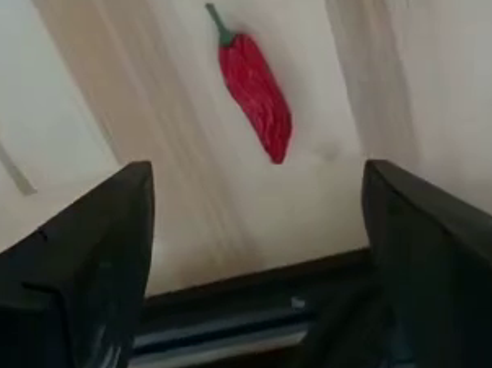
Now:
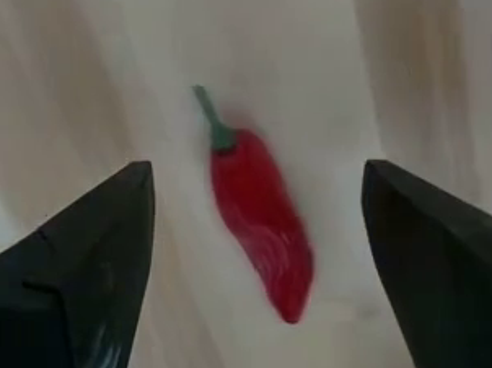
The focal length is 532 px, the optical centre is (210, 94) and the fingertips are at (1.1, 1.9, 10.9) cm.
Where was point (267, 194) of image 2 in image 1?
[258, 75]
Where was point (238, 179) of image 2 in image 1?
[238, 66]
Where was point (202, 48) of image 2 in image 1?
out of view
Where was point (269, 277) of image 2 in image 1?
[262, 132]
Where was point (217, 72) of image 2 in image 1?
out of view
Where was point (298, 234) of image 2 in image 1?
[280, 102]
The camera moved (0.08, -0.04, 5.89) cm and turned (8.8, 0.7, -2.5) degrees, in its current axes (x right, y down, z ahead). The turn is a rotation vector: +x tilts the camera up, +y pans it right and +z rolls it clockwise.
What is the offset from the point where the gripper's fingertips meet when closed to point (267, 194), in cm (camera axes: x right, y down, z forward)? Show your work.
Match in image 1: (258, 75)
Lens distortion: small
Without the rotation = (258, 75) rotated by (-8.8, -0.7, 2.5) degrees = (251, 159)
Disparity in y = 159 − 194 = -35 px
Pixels from centre = 159 − 94 = 65 px
Depth = (focal length × move down − pixels from centre × move ahead) ÷ disparity = (532 × (-0.04) − 65 × 5.89) ÷ (-35) = (-21.28 − 382.85) ÷ (-35) = -404.13 ÷ (-35) = 11.5 cm
Right of the camera = (x − centre x) × depth ÷ focal length = (267 − 210) × 11.5 ÷ 532 = 1.2 cm
Down from the camera = (y − centre y) × depth ÷ focal length = (194 − 94) × 11.5 ÷ 532 = 2.2 cm
Offset = (right, down, depth) − fingertips = (1.2, 2.2, 11.5) − (1.1, 1.9, 10.9) = (0.1, 0.3, 0.6) cm
Between the fingers? yes
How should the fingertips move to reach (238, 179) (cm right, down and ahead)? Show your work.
Match in image 1: (238, 66)
Lens distortion: small
Without the rotation = (238, 66) rotated by (-8.8, -0.7, 2.5) degrees = (231, 149)
Disparity in y = 149 − 179 = -30 px
Pixels from centre = 149 − 94 = 55 px
Depth = (focal length × move down − pixels from centre × move ahead) ÷ disparity = (532 × (-0.04) − 55 × 5.89) ÷ (-30) = (-21.28 − 323.95) ÷ (-30) = -345.23 ÷ (-30) = 11.5 cm
Right of the camera = (x − centre x) × depth ÷ focal length = (238 − 210) × 11.5 ÷ 532 = 0.6 cm
Down from the camera = (y − centre y) × depth ÷ focal length = (179 − 94) × 11.5 ÷ 532 = 1.8 cm
Offset = (right, down, depth) − fingertips = (0.6, 1.8, 11.5) − (1.1, 1.9, 10.9) = (-0.5, -0.1, 0.6) cm
Between the fingers? maybe
